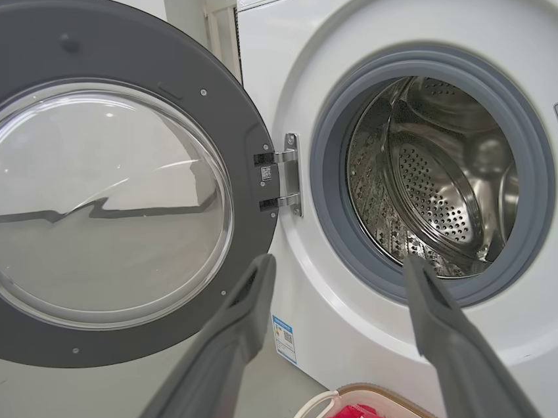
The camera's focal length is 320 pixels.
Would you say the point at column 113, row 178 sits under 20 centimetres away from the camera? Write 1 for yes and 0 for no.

0

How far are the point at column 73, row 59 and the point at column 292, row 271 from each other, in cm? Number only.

42.9

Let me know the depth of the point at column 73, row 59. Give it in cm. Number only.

38.8

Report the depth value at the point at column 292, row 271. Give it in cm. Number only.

60.7

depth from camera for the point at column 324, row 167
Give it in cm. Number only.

51.1

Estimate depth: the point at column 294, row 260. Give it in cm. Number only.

59.0

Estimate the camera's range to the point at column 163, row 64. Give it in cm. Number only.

42.6

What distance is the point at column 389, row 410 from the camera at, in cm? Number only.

47.4

